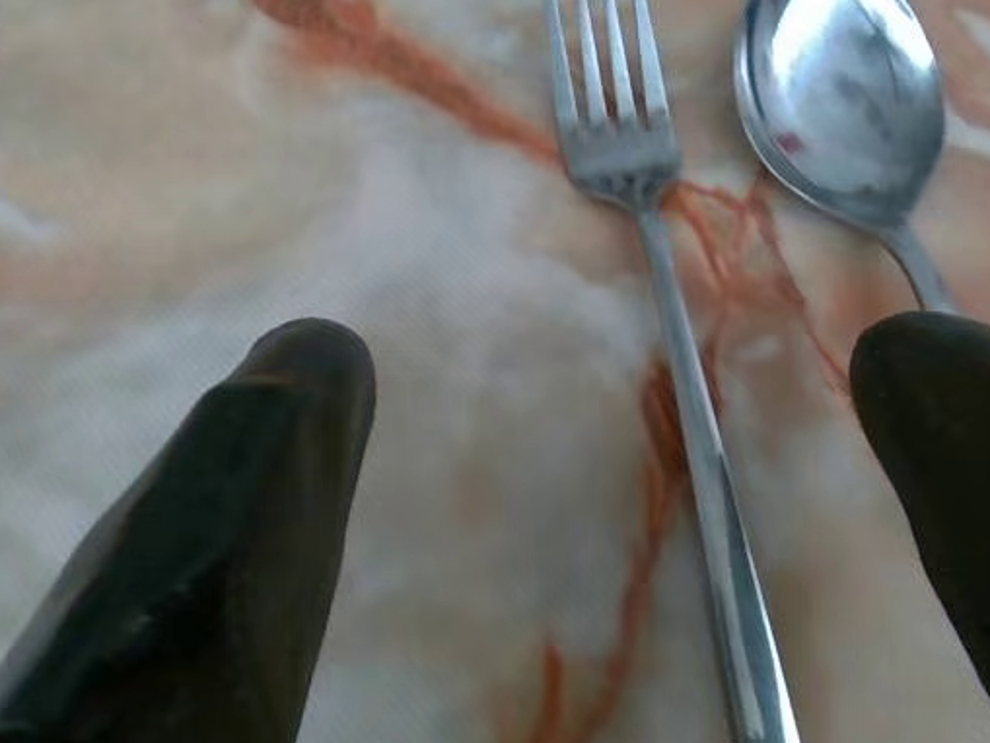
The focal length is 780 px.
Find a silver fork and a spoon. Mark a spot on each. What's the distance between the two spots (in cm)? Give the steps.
Silver fork: pixel (625, 160), depth ≈ 16.0 cm
Spoon: pixel (837, 65), depth ≈ 15.1 cm
Offset across the image ≈ 4.3 cm
Depth offset = 16.0 - 15.1 = 0.9 cm
Distance = √(offset across the image² + depth offset²) = √(4.3² + 0.9²) = 4.4 cm
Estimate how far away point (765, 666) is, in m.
0.117
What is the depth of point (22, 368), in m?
0.147
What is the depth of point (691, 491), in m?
0.131
